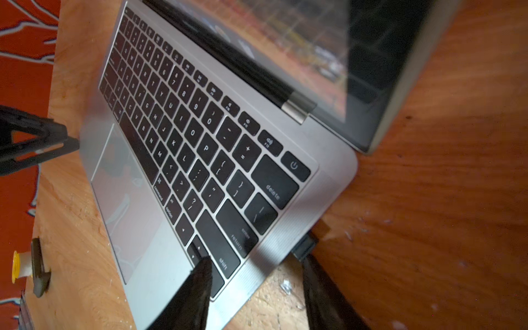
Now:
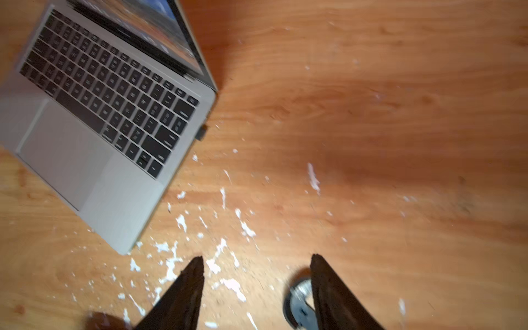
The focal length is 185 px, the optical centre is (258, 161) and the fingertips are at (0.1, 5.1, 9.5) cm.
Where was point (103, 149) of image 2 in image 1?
[154, 209]
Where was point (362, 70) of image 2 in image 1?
out of view
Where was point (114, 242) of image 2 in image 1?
out of view
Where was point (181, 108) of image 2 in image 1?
[269, 177]
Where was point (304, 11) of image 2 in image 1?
out of view
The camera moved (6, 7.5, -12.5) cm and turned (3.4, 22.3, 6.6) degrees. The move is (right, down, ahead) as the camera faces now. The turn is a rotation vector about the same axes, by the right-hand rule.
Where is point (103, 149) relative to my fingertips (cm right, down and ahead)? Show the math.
In image 1: (154, 209)
Lens distortion: small
Corrected for the turn = (154, 209) rotated by (-3.4, -22.3, -6.6) degrees = (31, 265)
Parallax in y = 265 - 149 = 116 px
Pixels from centre = 265 - 161 = 104 px
Depth = (focal length * move down - pixels from centre * move ahead) / parallax = (185 * 7.5 - 104 * (-12.5)) / 116 = (1387.5 - (-1300)) / 116 = 2687.5 / 116 = 23.2 cm
Right of the camera = (x - centre x) * depth / focal length = (103 - 258) * 23.2 / 185 = -19.4 cm
Down from the camera = (y - centre y) * depth / focal length = (149 - 161) * 23.2 / 185 = -1.5 cm
Offset = (right, down, depth) - fingertips = (-19.4, -1.5, 23.2) - (0.1, 5.1, 9.5) = (-19.5, -6.6, 13.7) cm
Between the fingers? no
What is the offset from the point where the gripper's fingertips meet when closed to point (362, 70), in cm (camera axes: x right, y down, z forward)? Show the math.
In image 1: out of view, so can't triangulate
Estimated depth ≈ 20.0 cm
Right of the camera ≈ 11.3 cm
Down from the camera ≈ -9.2 cm
Offset = (right, down, depth) - fingertips = (11.3, -9.2, 20.0) - (0.1, 5.1, 9.5) = (11.2, -14.3, 10.5) cm
Between the fingers? no
